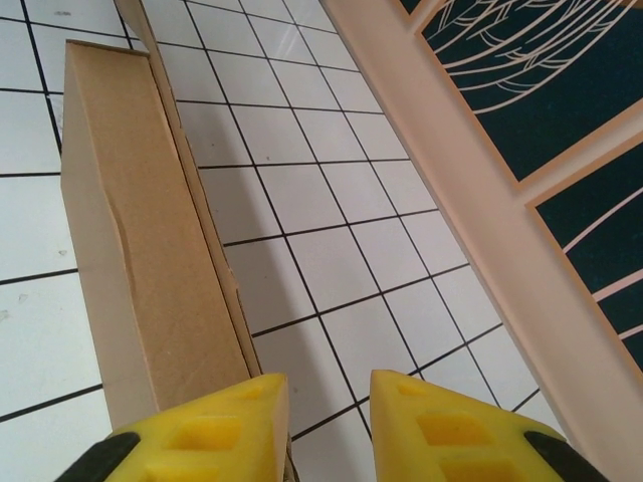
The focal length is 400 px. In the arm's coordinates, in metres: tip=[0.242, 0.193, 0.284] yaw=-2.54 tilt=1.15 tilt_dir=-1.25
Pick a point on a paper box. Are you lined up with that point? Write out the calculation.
Paper box: at (142, 241)
Spot straight below the gripper: (136, 478)
Offset right in the picture ≈ -0.046 m
Offset up in the picture ≈ 0.096 m
Picture right, in the arm's axes = (cos(yaw), sin(yaw)) = (cos(-2.54), sin(-2.54)) = (-0.824, -0.566)
Picture up, in the arm's axes = (-sin(yaw), cos(yaw)) = (0.566, -0.824)
Move = offset right × picture right + offset up × picture up = -0.046 × (-0.824, -0.566) + 0.096 × (0.566, -0.824) = (0.092, -0.053) m
Target = tip + move = (0.242, 0.193) + (0.092, -0.053) = (0.334, 0.140) m
Length of the move = √(0.092² + (-0.053)²) = 0.106 m
Lined up (within 0.02 m)? 0.106 ≥ 0.02, so no
